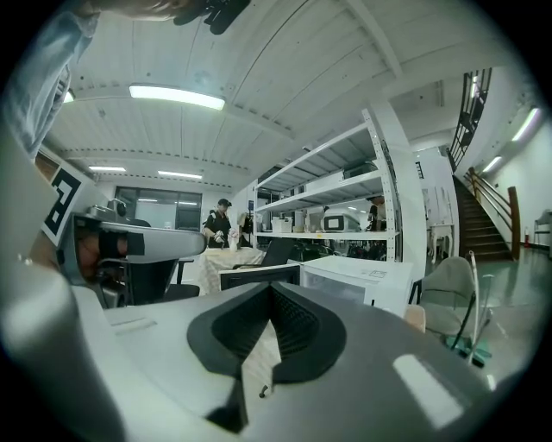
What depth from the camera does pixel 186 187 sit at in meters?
4.399

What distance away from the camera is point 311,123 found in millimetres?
1854

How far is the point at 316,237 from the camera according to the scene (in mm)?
1154

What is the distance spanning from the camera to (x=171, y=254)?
0.092 m

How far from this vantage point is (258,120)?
5.804 ft

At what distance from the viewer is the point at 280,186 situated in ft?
7.426

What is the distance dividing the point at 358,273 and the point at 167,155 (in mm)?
4069

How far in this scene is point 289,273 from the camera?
537mm

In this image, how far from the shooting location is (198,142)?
2296 mm

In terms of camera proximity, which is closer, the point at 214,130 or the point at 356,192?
the point at 356,192

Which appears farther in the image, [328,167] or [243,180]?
[243,180]

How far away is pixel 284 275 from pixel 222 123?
251.0 cm

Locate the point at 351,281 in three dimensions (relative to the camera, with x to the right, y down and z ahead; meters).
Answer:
(0.249, 0.207, 0.362)

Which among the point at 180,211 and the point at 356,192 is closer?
the point at 356,192

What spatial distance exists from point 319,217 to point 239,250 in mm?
1200

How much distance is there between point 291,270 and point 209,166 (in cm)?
359.5

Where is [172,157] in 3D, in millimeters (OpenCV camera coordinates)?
(-2580, -1523, 2612)

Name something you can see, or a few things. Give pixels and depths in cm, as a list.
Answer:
- microwave [363,280]: 32.8 cm
